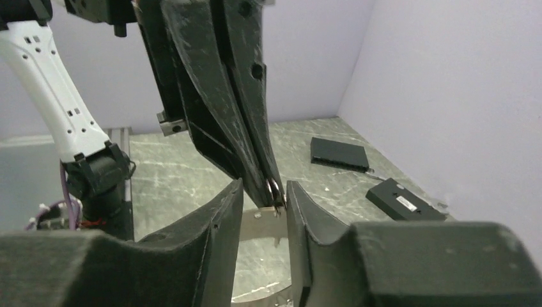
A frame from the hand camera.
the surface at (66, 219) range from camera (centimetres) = 49.3
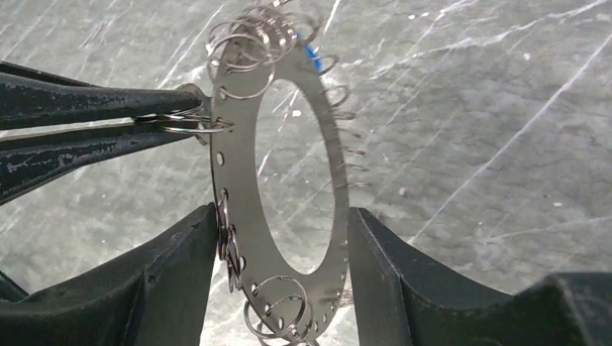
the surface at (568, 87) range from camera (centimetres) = 29.7
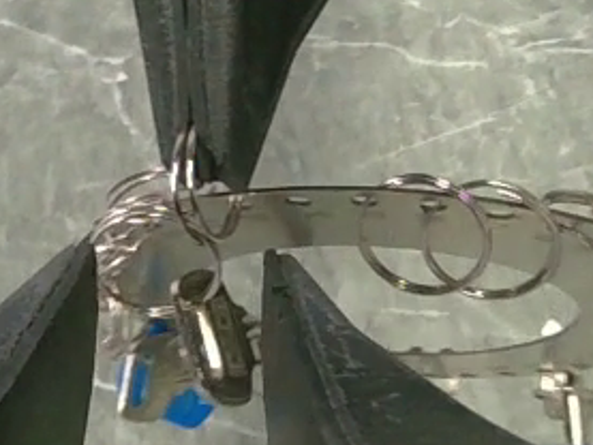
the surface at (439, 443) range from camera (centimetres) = 7.7
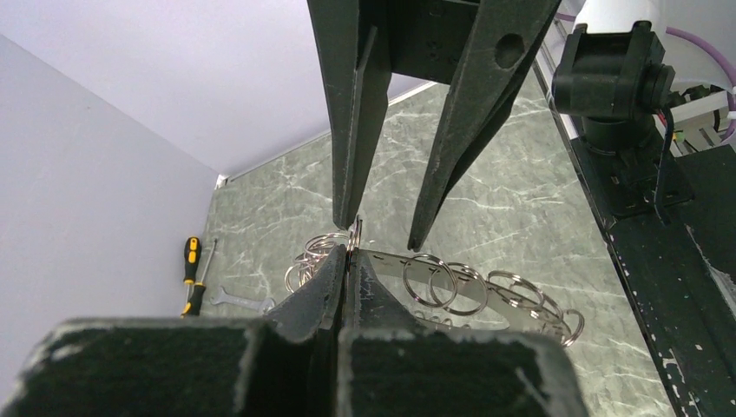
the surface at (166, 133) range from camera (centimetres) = 78.9
